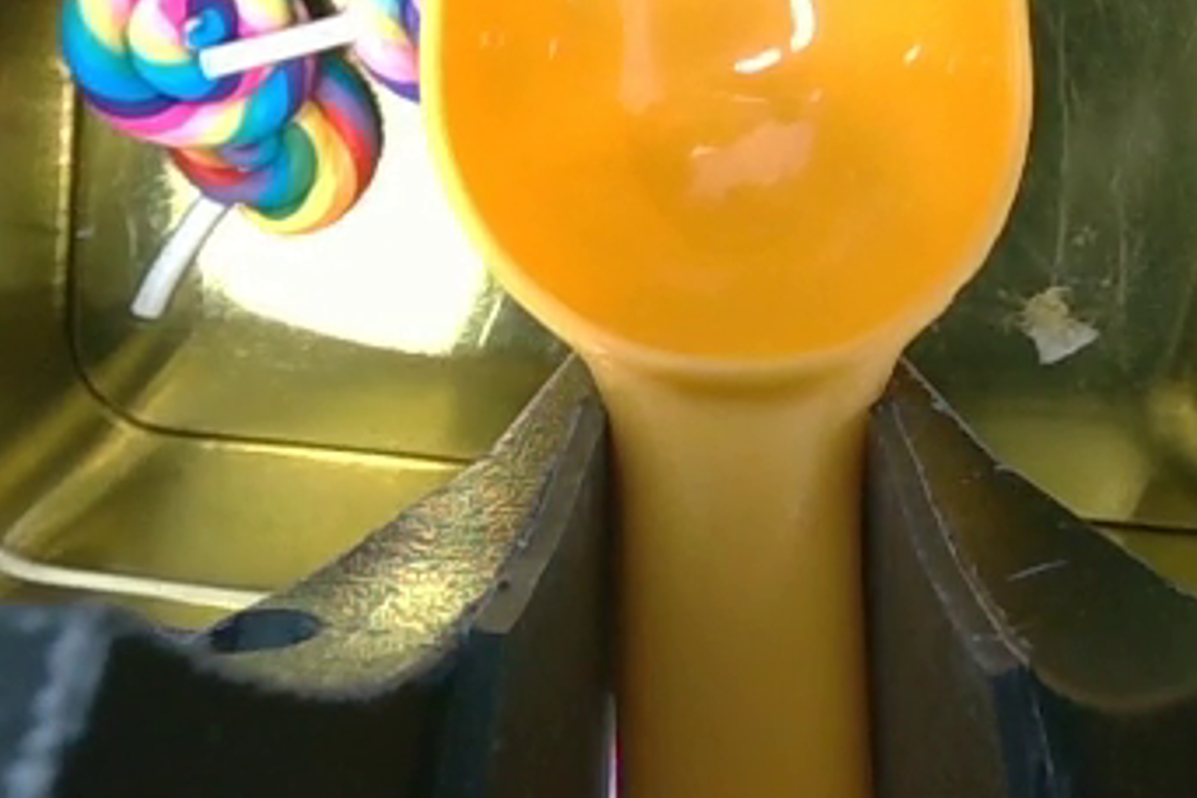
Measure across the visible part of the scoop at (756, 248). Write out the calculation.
True size ≈ 4.5 cm
Edges: (484, 248), (985, 248)
Size in the image = 985 - 484 = 501 px
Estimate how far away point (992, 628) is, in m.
0.075
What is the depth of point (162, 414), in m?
0.175
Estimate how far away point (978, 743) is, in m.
0.063
